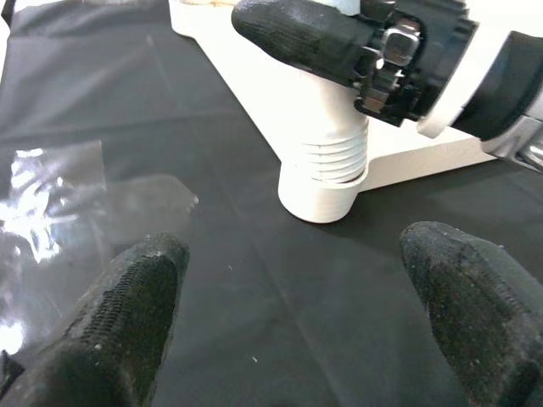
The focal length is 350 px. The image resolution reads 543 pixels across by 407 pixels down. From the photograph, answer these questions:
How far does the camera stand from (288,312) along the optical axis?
0.585 feet

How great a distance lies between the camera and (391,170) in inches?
9.61

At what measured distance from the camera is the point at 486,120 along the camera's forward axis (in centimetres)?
13.9

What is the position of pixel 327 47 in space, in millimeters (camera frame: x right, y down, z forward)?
(21, -62, 136)

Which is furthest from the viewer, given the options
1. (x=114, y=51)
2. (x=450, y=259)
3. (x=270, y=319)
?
(x=114, y=51)

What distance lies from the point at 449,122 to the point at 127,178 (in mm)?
200

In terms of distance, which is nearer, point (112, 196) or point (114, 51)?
point (112, 196)

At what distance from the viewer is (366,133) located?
0.632 ft

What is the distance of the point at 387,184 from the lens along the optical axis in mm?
254

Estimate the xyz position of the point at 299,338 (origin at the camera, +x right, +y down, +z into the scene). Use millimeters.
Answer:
(13, 66, 169)

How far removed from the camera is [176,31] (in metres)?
0.456

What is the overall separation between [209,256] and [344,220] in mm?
89

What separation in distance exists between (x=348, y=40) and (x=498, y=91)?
6.0cm

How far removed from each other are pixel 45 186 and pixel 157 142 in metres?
0.084

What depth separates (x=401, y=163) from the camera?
24.3cm

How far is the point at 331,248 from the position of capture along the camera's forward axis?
20.9 centimetres

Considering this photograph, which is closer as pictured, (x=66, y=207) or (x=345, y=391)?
(x=345, y=391)

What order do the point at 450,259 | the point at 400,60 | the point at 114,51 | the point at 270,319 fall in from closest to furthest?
the point at 450,259 → the point at 400,60 → the point at 270,319 → the point at 114,51

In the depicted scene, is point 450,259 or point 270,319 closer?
point 450,259

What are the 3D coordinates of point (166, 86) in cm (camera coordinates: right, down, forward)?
(-10.7, -11.9, 34.8)

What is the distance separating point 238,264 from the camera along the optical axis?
19.7cm

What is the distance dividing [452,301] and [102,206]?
0.206 m

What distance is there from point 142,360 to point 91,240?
153mm
